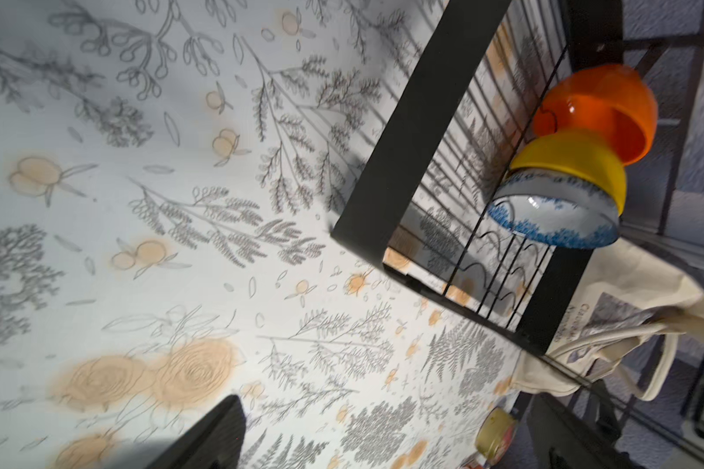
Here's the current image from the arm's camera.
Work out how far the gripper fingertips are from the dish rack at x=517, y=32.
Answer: Straight-line range from the fingertips to the dish rack at x=517, y=32: 32.0 centimetres.
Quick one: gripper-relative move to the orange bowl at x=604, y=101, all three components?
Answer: The TCP reaches the orange bowl at x=604, y=101 after a tool-frame translation of 19.0 centimetres right, 7.4 centimetres up and 21.4 centimetres forward.
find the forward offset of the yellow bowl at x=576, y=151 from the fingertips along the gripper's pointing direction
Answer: Measured along the approach axis, the fingertips are short of the yellow bowl at x=576, y=151 by 19.7 centimetres.
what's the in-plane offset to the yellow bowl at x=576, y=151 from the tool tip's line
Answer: The end effector points straight at the yellow bowl at x=576, y=151 after shifting 16.6 centimetres right and 3.7 centimetres up.
